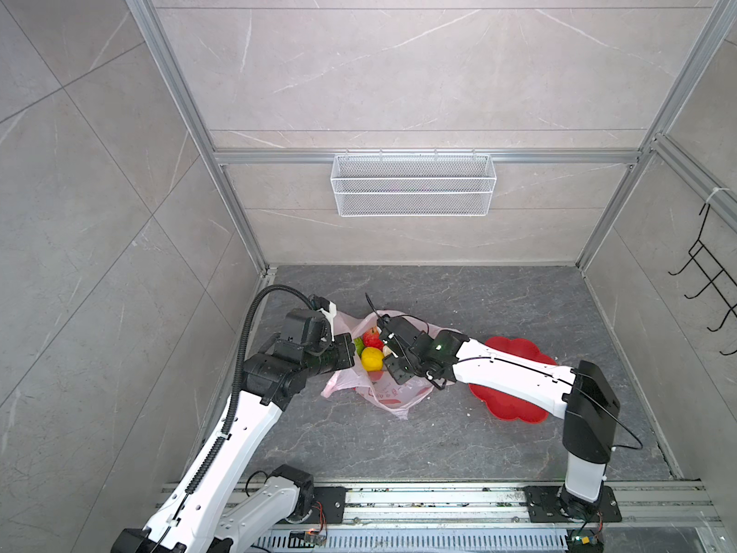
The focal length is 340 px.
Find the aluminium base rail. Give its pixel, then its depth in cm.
(324, 510), 74.3 cm
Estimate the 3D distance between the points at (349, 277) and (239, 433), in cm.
80.1
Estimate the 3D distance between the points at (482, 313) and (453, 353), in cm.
55.8
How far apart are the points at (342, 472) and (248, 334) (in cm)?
47.7
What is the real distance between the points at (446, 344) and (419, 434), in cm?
38.0
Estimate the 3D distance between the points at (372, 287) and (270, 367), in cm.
69.9
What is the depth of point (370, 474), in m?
0.795
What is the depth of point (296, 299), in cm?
113.6
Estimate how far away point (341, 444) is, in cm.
83.8
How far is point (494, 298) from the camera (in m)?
1.136
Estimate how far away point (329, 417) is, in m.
0.882
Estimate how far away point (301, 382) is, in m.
0.518
